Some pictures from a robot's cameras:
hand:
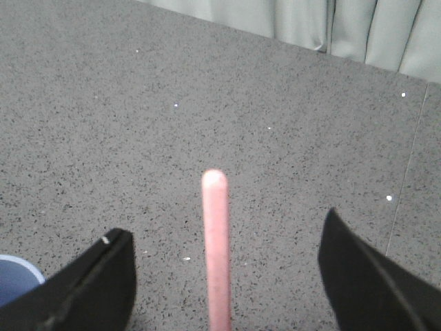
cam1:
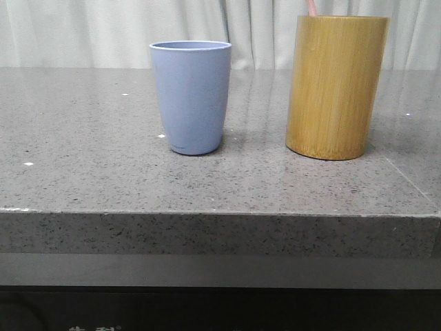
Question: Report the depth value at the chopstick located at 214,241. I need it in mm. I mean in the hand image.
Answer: around 104 millimeters

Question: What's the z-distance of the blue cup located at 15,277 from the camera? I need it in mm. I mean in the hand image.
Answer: around 192 millimeters

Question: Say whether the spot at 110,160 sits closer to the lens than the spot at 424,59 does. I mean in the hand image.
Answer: yes

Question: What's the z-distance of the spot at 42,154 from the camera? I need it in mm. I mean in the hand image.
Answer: around 382 millimeters

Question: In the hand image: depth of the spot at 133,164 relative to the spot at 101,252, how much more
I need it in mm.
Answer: around 280 millimeters

